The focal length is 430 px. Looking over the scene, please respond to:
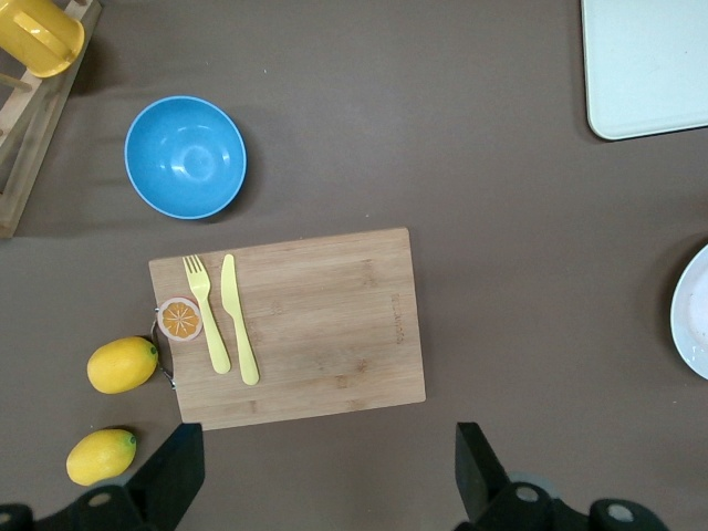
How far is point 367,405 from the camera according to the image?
1.904 feet

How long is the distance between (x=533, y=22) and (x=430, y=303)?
37.1 centimetres

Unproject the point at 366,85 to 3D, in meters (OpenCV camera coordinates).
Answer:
(0.011, -0.226, 0.524)

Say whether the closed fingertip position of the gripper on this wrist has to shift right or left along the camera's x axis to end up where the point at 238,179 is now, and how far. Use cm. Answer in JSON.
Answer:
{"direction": "left", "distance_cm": 12.8}

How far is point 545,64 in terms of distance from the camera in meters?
0.53

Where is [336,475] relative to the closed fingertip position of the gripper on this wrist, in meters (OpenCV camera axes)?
(-0.019, 0.229, 0.443)

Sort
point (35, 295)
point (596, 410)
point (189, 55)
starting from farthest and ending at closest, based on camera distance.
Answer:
point (596, 410) → point (35, 295) → point (189, 55)

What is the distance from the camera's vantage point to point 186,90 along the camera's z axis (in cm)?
51.6

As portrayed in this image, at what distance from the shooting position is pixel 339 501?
2.016 feet

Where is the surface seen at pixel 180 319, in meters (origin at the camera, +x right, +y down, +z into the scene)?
(-0.225, 0.062, 0.546)

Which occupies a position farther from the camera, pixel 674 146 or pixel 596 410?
pixel 596 410

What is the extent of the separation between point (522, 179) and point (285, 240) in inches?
12.37

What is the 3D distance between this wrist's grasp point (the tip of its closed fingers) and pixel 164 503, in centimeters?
6.2

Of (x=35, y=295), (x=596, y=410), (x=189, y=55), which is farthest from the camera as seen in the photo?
(x=596, y=410)

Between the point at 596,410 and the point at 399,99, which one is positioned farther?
the point at 596,410

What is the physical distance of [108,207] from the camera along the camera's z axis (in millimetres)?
535

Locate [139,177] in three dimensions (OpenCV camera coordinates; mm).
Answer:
(-249, -106, 487)

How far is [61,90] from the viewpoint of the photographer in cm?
49.5

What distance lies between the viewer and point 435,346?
58.2cm

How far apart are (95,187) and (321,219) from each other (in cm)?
28.4

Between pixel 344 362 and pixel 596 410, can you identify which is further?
pixel 596 410

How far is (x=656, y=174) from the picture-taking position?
21.88 inches

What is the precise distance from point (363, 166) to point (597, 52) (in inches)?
12.67

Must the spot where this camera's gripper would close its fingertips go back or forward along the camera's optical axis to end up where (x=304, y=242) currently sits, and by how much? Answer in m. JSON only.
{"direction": "forward", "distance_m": 0.375}

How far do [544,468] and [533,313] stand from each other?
0.772ft

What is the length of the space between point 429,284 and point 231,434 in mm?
341

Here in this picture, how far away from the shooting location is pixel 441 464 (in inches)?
24.06
